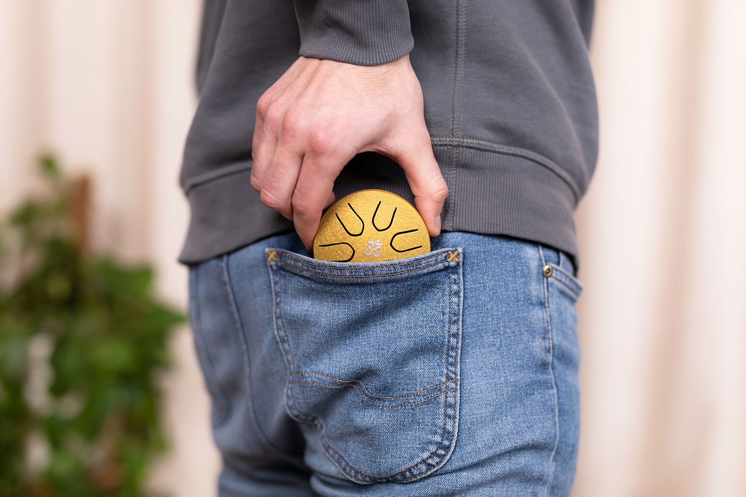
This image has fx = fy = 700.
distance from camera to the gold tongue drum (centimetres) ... 51.3
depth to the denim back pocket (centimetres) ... 51.2
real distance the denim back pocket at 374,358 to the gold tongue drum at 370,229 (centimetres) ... 9.5
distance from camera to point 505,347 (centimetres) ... 50.9
